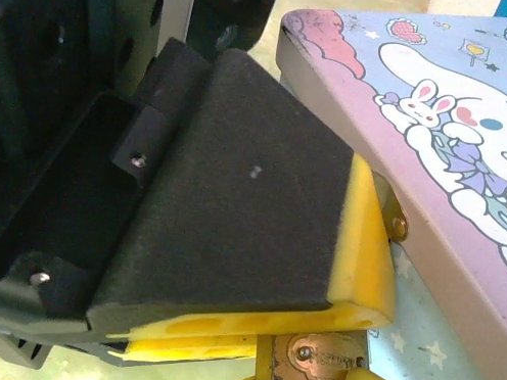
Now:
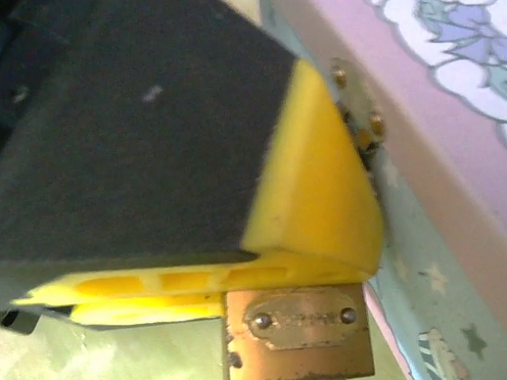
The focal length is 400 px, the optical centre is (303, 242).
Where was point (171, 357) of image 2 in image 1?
out of view
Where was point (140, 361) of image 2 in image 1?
out of view
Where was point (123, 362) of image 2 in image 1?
out of view
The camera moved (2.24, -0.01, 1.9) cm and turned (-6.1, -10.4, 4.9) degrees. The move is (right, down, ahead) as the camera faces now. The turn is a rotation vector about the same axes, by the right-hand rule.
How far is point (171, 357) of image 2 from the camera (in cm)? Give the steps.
In image 1: out of view, so can't triangulate
Estimated depth ≈ 13.2 cm
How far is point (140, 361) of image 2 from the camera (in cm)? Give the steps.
In image 1: out of view, so can't triangulate
Estimated depth ≈ 13.2 cm
